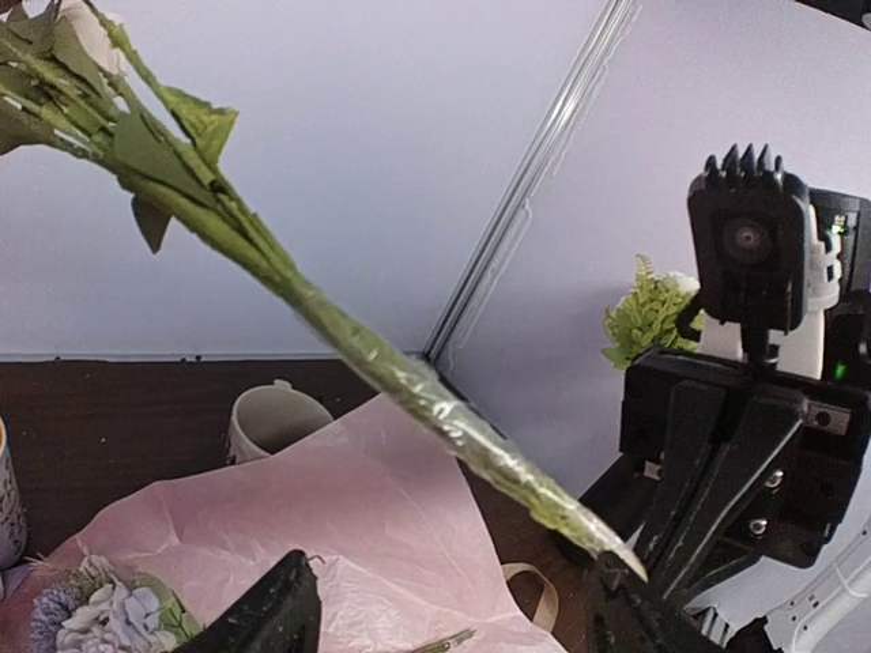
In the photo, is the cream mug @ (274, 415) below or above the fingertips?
Above
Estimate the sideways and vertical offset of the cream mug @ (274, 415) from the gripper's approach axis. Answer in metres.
0.161 m to the left; 0.138 m down
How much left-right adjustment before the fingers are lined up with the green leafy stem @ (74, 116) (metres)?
0.086 m to the left
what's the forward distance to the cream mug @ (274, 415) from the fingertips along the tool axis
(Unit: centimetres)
26.5 cm
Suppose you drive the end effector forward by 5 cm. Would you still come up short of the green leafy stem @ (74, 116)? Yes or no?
No
